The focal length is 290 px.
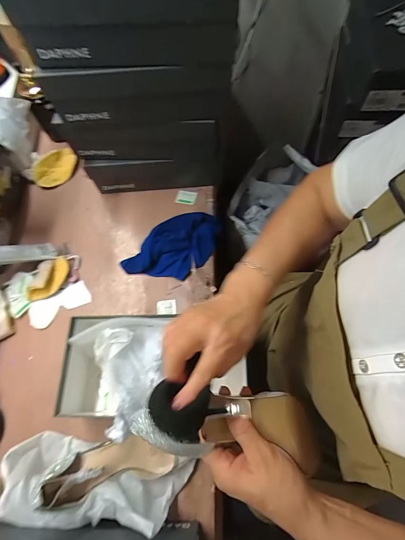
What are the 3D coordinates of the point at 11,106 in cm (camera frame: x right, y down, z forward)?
(-30.0, -25.7, 46.2)

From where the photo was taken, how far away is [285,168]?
84.1 centimetres

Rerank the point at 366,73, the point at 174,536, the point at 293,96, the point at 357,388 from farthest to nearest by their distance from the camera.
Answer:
1. the point at 293,96
2. the point at 366,73
3. the point at 174,536
4. the point at 357,388

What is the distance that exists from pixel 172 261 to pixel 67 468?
0.38 meters

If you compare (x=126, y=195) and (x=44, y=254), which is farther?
(x=126, y=195)

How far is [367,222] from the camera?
0.28 metres

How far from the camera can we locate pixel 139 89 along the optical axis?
459 millimetres

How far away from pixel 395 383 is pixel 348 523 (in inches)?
5.86

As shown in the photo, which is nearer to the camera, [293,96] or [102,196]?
[102,196]

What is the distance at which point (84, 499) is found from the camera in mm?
414

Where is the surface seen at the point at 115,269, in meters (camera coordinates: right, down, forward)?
(-0.189, -0.002, 0.636)

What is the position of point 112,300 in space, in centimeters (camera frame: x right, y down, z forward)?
(-18.6, 6.4, 60.5)

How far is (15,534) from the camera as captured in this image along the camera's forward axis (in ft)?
1.32

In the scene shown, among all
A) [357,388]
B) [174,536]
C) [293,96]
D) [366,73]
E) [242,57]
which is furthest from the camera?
[293,96]

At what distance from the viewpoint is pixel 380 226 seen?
263mm

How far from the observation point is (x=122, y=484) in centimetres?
44.6

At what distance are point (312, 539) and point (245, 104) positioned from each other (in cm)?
105.6

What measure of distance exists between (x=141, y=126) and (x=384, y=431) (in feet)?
1.81

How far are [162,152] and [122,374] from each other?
0.43m

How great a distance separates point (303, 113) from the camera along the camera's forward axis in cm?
107.9

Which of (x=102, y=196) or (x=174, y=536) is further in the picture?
(x=102, y=196)

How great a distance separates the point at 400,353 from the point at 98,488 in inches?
17.48

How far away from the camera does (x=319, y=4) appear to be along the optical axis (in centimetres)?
69.8
